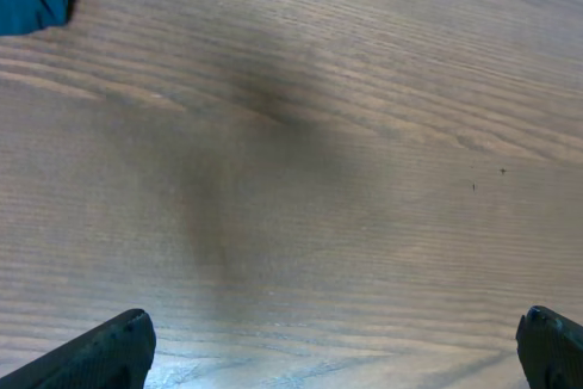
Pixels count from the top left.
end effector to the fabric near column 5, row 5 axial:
8.8 in
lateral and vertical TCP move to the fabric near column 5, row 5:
left 9.1 in / up 2.8 in
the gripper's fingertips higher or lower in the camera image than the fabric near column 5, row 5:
lower
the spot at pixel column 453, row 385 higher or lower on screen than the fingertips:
lower
